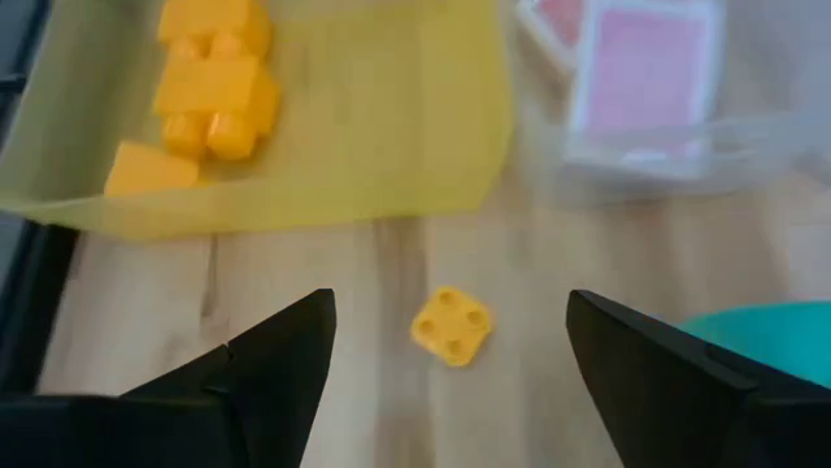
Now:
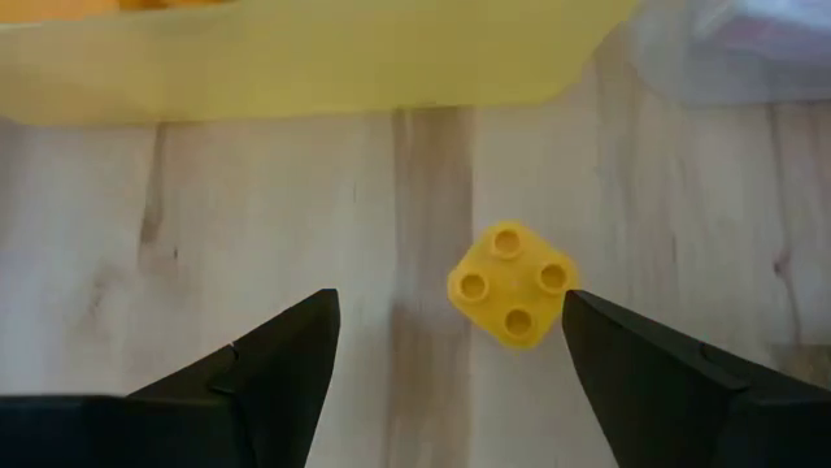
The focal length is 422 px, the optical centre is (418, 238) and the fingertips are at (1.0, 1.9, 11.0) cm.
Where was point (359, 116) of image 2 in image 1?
[349, 223]
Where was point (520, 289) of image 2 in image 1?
[455, 327]
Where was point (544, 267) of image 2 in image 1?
[469, 313]
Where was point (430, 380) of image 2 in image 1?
[403, 394]
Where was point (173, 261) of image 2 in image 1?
[226, 328]
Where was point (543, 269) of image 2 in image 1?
[468, 314]
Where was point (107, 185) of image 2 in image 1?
[176, 278]
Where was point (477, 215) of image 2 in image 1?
[430, 284]
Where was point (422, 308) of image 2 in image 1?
[396, 347]
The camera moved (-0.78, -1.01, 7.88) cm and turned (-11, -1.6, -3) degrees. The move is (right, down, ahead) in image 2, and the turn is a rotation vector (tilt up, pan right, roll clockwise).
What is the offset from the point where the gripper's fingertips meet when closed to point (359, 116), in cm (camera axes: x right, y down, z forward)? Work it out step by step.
Same point in image 1: (349, 223)
Lens distortion: small, but there's too little parallax to triangulate reliably
Depth by eye ≈ 16.0 cm
Right of the camera = (x - centre x) · depth / focal length = (359 - 418) · 16.0 / 422 = -2.2 cm
Down from the camera = (y - centre y) · depth / focal length = (116 - 238) · 16.0 / 422 = -4.6 cm
From the fingertips = (right, down, depth) - fingertips = (-2.2, -4.6, 16.0) - (1.0, 1.9, 11.0) = (-3.2, -6.5, 5.0) cm
Would closing now pinch that exact spot? no
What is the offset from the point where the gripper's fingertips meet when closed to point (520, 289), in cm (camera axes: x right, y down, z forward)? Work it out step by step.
Same point in image 1: (455, 327)
Lens distortion: small
With the camera's turn undone = (455, 327) rotated by (11, 1.6, 3) degrees = (463, 247)
Disparity in x = 463 - 520 = -57 px
Pixels from centre = 463 - 418 = 45 px
Depth = (focal length · move right - pixels from centre · move ahead) / disparity = (422 · (-0.78) - 45 · 7.88) / (-57) = (-329.16 - 354.6) / (-57) = -683.76 / (-57) = 12.0 cm
Right of the camera = (x - centre x) · depth / focal length = (520 - 418) · 12.0 / 422 = 2.9 cm
Down from the camera = (y - centre y) · depth / focal length = (289 - 238) · 12.0 / 422 = 1.5 cm
From the fingertips = (right, down, depth) - fingertips = (2.9, 1.5, 12.0) - (1.0, 1.9, 11.0) = (1.9, -0.4, 1.0) cm
Would closing now pinch that exact spot? maybe
